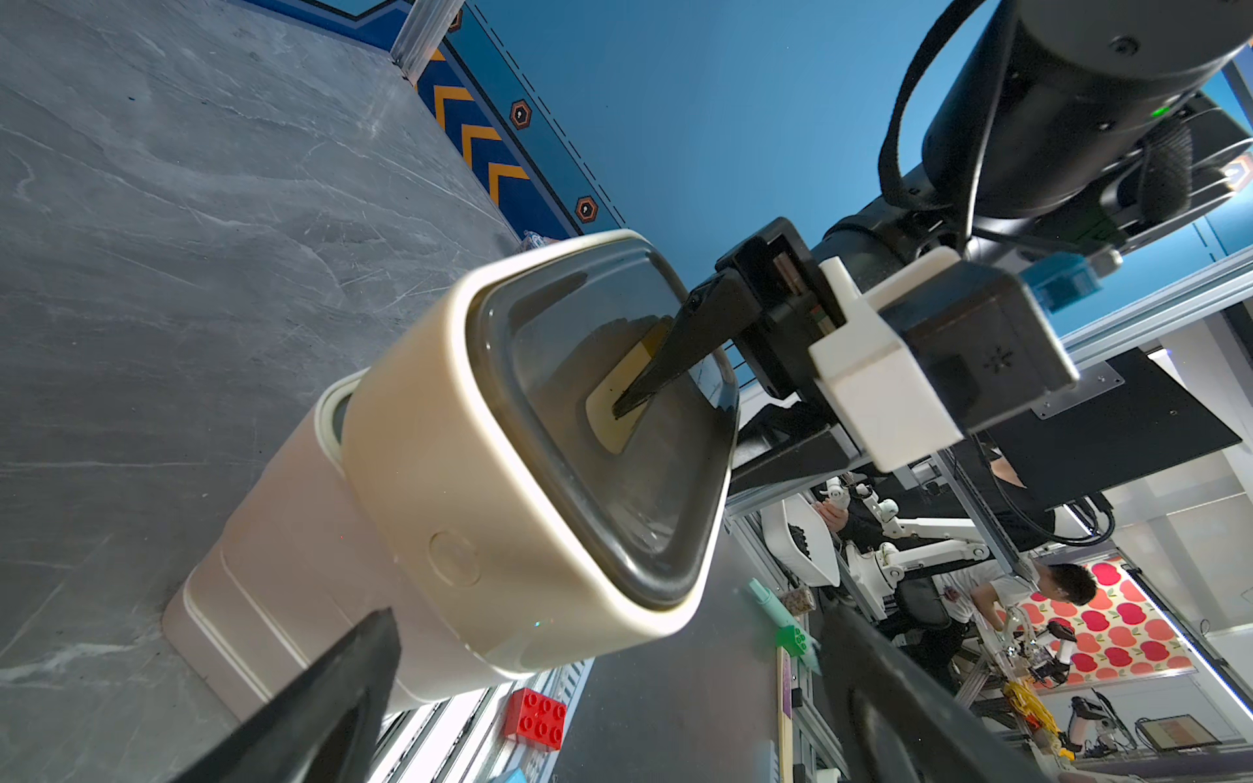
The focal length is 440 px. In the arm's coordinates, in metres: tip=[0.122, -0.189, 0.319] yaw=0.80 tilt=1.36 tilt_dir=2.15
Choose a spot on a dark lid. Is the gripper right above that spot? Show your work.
Dark lid: pixel (555, 324)
Where the gripper would land: (207, 774)
Gap right in the picture: about -0.024 m, after correcting for the viewing angle (in raw pixels, the point is right of the landing spot)
Gap up in the picture: about 0.082 m
Picture right, in the arm's axes = (cos(yaw), sin(yaw)) = (cos(0.80), sin(0.80)) = (0.697, 0.717)
Picture up, in the arm's axes = (-sin(yaw), cos(yaw)) = (-0.717, 0.697)
Move = gap right * picture right + gap up * picture up = -0.024 * (0.697, 0.717) + 0.082 * (-0.717, 0.697) = (-0.076, 0.040) m
New position = tip + move = (0.122, -0.189) + (-0.076, 0.040) = (0.046, -0.149) m
Length of the move = sqrt((-0.076)^2 + 0.040^2) = 0.086 m
Lined up (within 0.02 m)? 0.086 >= 0.02, so no
